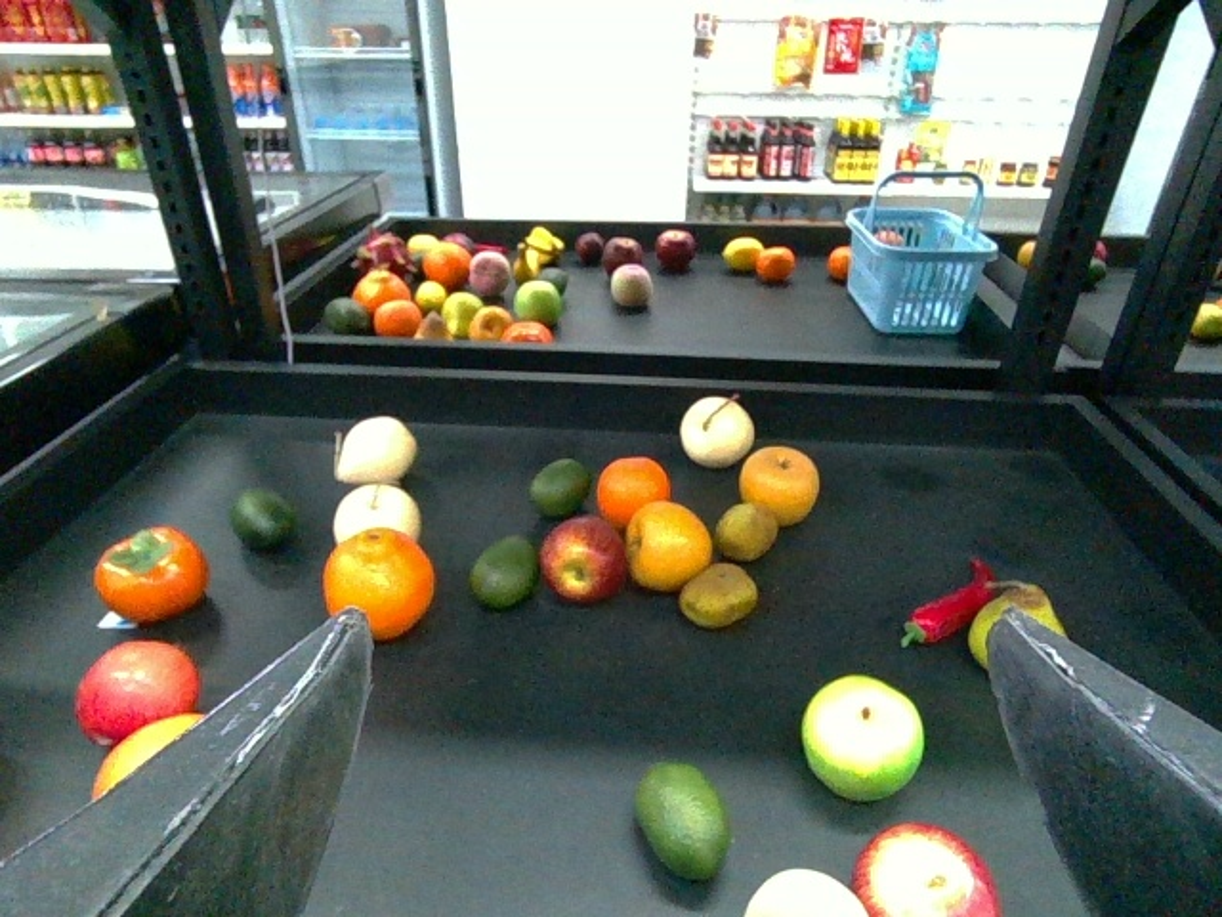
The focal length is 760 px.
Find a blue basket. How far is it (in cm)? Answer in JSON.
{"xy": [913, 287], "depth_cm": 134.4}
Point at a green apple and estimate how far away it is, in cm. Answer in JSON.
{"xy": [863, 734], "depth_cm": 53.1}
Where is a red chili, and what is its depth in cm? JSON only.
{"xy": [944, 616], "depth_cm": 68.7}
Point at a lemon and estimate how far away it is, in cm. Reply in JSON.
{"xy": [739, 253], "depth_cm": 170.2}
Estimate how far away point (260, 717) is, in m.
0.076
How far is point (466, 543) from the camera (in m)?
0.810
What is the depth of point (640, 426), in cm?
102.9
